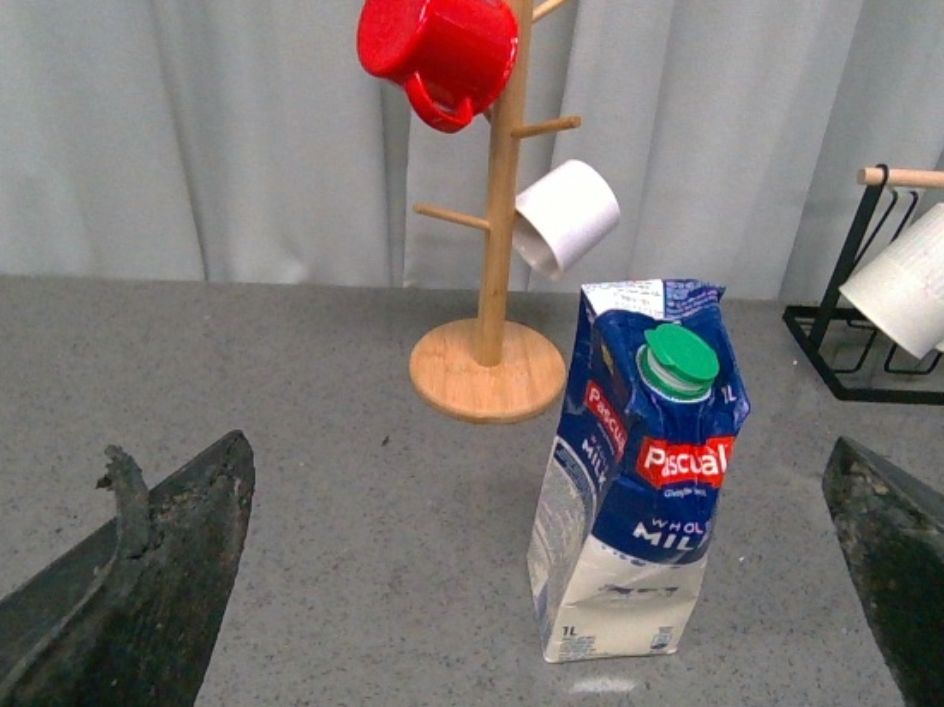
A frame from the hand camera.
The red mug near x=434, y=35 is to the right of the end effector, true?
No.

Please tell me how far I should go up or down in the gripper's frame to center on the red mug near x=434, y=35. In mm, please.
22 millimeters up.

would 140 millimeters of forward travel leave the gripper short of the red mug near x=434, y=35
Yes.

